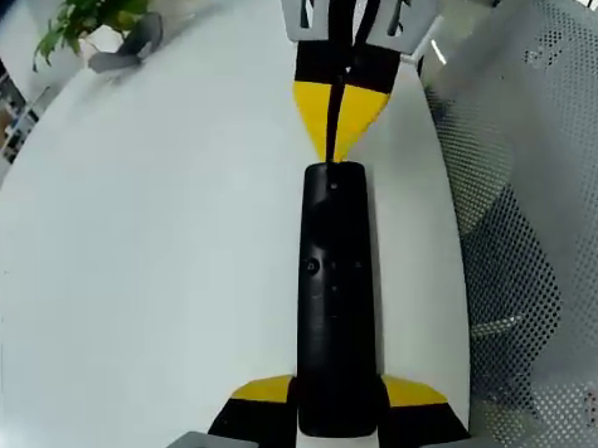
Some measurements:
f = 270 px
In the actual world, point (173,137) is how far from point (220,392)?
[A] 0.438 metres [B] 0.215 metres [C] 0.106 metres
[B]
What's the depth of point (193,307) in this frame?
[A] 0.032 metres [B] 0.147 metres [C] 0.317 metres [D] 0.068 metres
[B]
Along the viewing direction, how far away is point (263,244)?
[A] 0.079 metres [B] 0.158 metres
[B]
